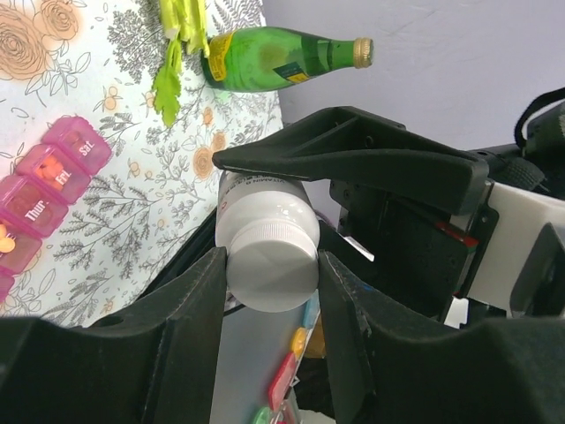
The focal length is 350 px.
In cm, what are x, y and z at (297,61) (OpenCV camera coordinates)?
(2.3, -15.8, 35.4)

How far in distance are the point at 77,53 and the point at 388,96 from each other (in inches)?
17.93

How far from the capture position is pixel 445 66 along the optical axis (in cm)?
50.1

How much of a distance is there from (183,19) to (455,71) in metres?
0.390

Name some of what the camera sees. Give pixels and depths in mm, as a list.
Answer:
- green bottle (282, 57): 354 mm

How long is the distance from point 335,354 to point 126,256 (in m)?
0.277

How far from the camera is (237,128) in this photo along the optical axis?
48.1cm

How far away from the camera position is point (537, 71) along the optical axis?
1.509ft

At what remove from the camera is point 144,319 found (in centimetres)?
7.4

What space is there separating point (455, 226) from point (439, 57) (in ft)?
1.446

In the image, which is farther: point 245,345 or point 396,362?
point 245,345

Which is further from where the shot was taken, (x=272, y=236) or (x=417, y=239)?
(x=417, y=239)

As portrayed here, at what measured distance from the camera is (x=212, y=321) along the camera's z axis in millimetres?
116

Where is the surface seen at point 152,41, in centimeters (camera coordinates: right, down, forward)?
(-11.7, -16.5, 32.7)

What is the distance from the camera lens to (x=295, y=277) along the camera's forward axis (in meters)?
0.141

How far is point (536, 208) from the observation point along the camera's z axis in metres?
0.133

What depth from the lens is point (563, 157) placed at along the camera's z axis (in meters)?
0.170

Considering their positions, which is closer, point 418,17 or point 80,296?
point 80,296
